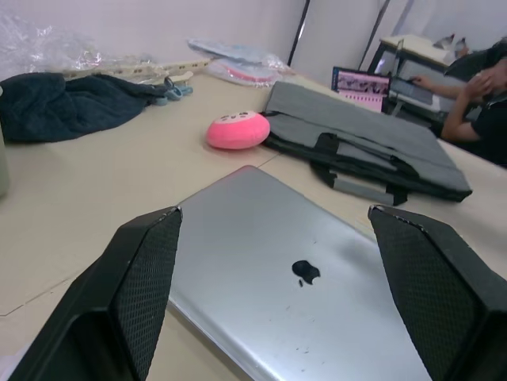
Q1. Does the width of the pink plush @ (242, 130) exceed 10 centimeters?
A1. No

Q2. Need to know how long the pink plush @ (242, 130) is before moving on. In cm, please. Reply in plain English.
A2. Estimated 9.9 centimeters.

